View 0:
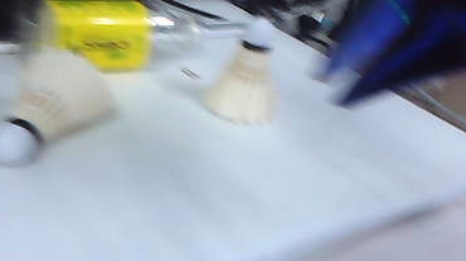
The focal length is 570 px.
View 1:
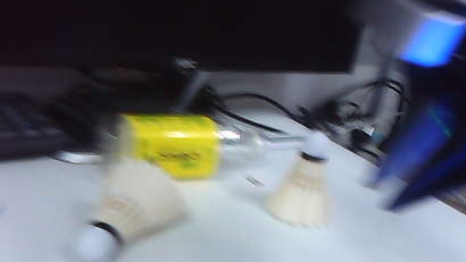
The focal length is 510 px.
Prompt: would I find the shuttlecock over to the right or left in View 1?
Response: left

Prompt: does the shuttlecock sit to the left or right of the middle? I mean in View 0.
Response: left

